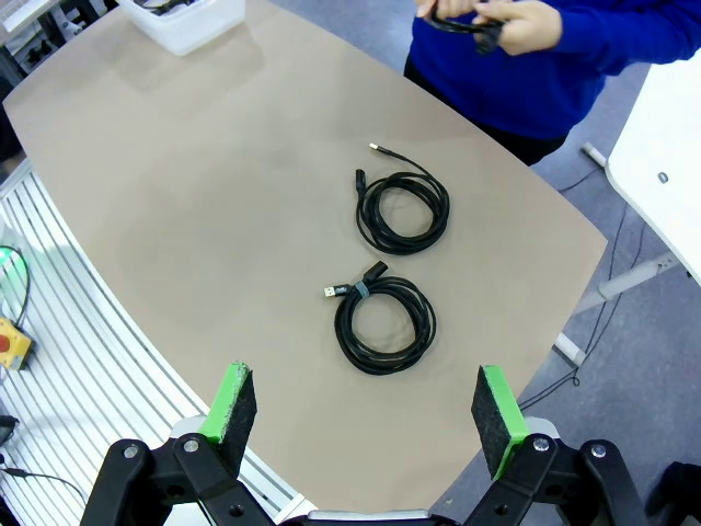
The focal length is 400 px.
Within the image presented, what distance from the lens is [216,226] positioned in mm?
542

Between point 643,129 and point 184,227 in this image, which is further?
point 643,129

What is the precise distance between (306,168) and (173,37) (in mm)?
381

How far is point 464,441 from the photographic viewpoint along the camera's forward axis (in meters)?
0.470

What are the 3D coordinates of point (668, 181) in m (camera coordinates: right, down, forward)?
(0.701, -0.202, 0.655)

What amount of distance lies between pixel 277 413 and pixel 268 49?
63.4 centimetres

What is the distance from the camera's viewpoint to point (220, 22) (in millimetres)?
637

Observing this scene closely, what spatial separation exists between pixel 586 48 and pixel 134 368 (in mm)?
875

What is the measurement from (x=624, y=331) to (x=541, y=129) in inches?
50.77

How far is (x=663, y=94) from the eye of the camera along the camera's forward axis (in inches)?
29.65

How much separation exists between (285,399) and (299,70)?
550mm

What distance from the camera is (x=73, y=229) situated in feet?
1.735

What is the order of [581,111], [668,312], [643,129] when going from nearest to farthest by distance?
[581,111] < [643,129] < [668,312]

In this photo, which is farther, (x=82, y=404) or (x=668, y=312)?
(x=668, y=312)

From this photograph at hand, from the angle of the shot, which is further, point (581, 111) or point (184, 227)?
point (581, 111)

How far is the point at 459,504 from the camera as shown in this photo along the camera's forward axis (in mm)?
1260

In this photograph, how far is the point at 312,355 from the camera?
49.6cm

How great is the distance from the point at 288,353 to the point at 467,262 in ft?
0.908

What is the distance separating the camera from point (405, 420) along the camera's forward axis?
0.476 m

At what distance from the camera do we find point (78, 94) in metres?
0.617

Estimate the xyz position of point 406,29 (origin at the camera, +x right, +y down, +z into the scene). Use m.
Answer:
(0.320, -1.407, 1.970)

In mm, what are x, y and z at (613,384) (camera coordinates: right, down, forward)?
(1127, 477, 1390)

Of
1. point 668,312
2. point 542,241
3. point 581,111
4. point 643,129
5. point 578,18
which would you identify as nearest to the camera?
point 578,18
